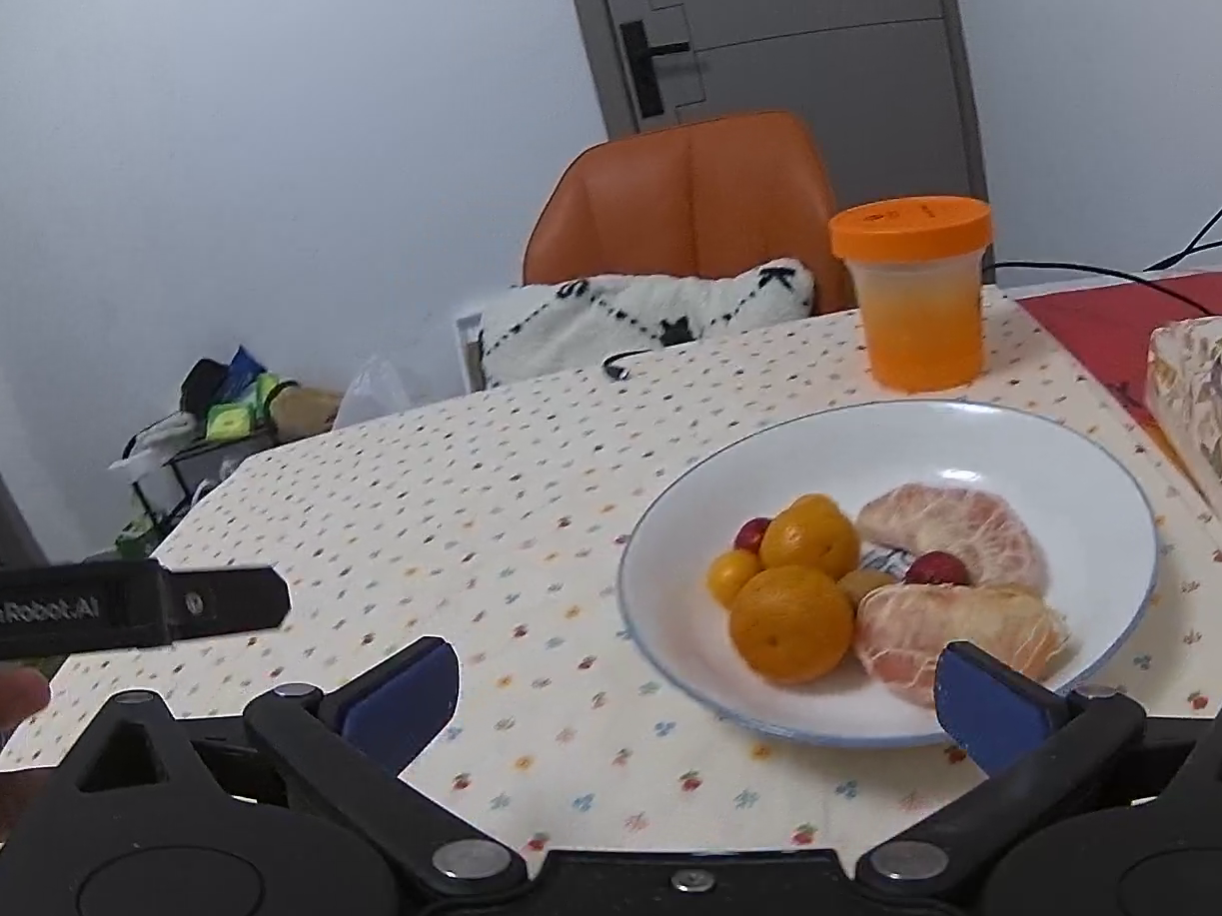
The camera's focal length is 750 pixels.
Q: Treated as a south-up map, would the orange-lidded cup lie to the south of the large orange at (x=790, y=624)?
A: yes
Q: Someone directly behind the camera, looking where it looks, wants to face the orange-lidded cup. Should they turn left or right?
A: right
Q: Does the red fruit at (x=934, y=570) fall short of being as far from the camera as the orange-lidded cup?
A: yes
